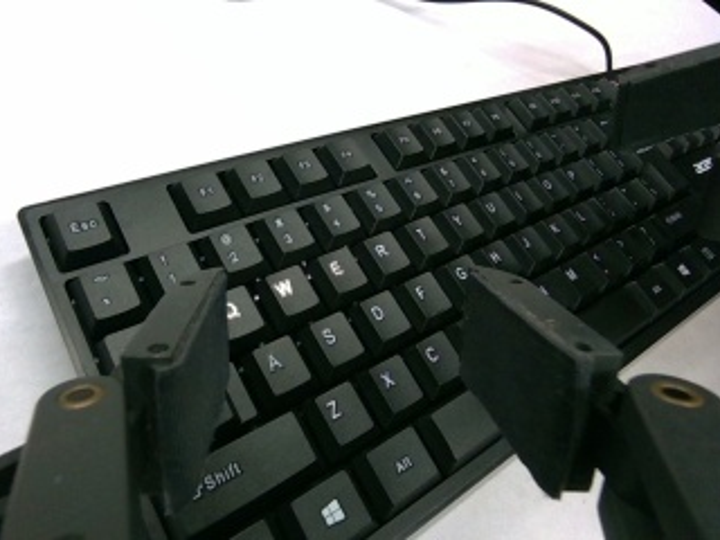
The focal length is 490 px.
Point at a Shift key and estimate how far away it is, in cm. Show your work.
Pixel: (266, 457)
Opposite edges: (220, 448), (254, 511)
Apparent span = sqrt((254 - 220)**2 + (511 - 448)**2) = 72 px
Real span ~ 1.7 cm
Depth = focal length * real span / apparent span = 490 * 1.7 / 72 = 11.6 cm
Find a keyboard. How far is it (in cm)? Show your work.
Pixel: (345, 221)
Opposite edges: (382, 124), (467, 488)
Apparent span = sqrt((467 - 382)**2 + (488 - 124)**2) = 374 px
Real span ~ 13.3 cm
Depth = focal length * real span / apparent span = 490 * 13.3 / 374 = 17.4 cm
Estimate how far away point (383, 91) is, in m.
0.247
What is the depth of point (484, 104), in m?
0.232
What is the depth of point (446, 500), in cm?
13.5
